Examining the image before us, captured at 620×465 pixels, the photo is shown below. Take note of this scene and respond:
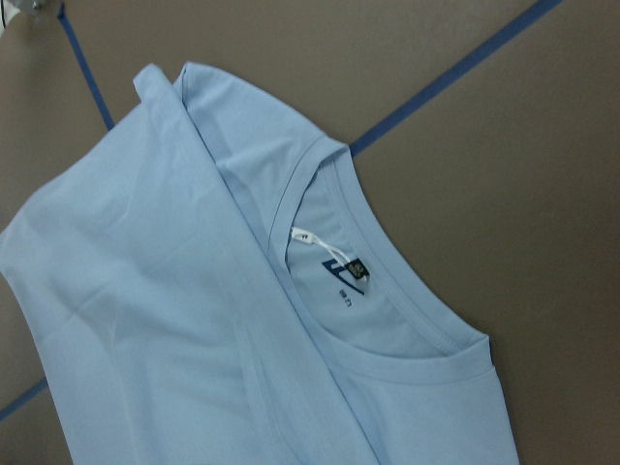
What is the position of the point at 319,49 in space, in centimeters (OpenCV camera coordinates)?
(0.6, -14.0, 34.7)

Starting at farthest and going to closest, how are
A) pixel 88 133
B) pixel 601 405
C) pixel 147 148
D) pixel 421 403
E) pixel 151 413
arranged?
pixel 88 133 → pixel 147 148 → pixel 151 413 → pixel 421 403 → pixel 601 405

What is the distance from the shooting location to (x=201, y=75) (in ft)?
1.299

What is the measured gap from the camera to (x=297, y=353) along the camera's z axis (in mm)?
329

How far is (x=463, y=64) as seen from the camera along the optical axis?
0.299 meters

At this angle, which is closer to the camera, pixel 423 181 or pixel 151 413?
pixel 423 181

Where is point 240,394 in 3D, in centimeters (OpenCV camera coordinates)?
(-5.5, 12.7, 34.7)

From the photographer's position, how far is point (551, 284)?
264 millimetres

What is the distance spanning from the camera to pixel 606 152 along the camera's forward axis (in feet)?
0.848

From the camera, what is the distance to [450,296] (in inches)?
11.33

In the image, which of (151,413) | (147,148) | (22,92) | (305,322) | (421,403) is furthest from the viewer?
(22,92)

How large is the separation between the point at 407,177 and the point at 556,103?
0.327ft

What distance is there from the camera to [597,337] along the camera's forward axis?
252mm

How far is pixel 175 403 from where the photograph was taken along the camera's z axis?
1.229ft

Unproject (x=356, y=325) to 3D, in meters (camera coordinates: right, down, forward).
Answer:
(0.031, 0.066, 0.313)

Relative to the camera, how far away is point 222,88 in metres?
0.383

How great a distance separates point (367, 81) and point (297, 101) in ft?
0.188

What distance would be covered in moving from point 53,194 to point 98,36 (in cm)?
17.1

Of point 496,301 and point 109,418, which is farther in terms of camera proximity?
point 109,418

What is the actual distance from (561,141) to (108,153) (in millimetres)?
389

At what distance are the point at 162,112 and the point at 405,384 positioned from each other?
31.3 cm

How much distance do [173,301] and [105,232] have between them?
11.0 centimetres

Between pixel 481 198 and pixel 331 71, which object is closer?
pixel 481 198
